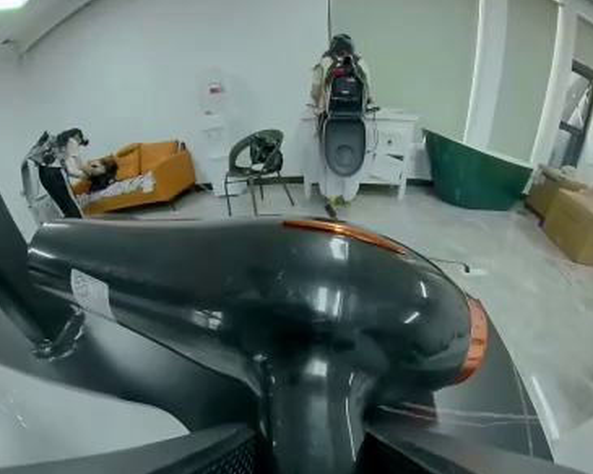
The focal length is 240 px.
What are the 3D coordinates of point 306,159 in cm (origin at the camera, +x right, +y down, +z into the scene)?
(8.4, -72.4, 234.2)

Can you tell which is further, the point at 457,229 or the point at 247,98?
the point at 247,98

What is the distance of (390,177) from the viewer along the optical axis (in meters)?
2.26

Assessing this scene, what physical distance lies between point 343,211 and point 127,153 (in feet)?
8.54

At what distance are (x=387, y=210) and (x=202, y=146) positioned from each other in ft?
7.07

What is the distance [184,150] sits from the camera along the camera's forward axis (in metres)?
2.79

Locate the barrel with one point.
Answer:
[275, 288]

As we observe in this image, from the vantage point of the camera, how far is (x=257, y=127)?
269.8 centimetres

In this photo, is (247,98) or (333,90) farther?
(247,98)

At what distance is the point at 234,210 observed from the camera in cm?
238.8

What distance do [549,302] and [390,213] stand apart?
54.90 inches

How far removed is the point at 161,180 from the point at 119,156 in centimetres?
89.2

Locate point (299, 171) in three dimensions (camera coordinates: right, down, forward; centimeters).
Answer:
(3.2, -75.9, 288.9)

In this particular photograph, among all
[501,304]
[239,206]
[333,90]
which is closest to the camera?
[501,304]

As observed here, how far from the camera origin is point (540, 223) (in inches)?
74.09

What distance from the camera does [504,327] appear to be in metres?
0.92

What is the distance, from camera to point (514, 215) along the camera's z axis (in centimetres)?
203.7

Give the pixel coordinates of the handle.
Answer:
(301, 452)

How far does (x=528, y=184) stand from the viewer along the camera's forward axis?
215.4 centimetres
